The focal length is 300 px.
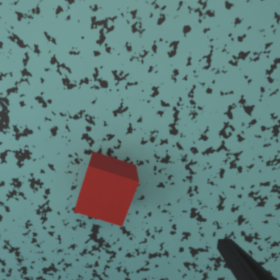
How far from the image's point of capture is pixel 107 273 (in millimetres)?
229

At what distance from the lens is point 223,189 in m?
0.218

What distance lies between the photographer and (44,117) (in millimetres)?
197

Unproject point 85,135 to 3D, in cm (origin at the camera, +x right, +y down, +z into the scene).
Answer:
(-3.7, -0.3, 20.2)

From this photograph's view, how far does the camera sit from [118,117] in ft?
0.659

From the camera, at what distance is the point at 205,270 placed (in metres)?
0.234

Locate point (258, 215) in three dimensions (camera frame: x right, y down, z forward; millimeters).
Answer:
(84, 55, 225)

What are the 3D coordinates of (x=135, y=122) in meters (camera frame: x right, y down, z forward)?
(-0.003, -0.012, 0.203)

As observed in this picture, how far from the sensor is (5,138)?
19.9 centimetres

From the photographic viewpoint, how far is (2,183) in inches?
8.12

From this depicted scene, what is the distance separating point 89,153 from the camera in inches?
8.09

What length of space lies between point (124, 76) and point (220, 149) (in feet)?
0.264

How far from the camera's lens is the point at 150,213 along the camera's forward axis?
8.63 inches
